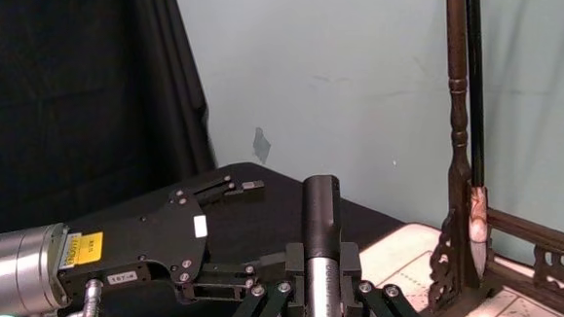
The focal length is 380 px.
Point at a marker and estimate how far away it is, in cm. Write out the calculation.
Pixel: (321, 221)
Opposite edges: (304, 254), (339, 253)
Apparent span = √((339 - 304)² + (254 - 253)²) = 35 px
True span ≈ 1.4 cm
Depth = focal length · true span / apparent span = 380 · 1.4 / 35 = 15.2 cm
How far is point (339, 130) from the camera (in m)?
0.575
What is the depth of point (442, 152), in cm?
44.5
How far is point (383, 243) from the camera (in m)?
0.454
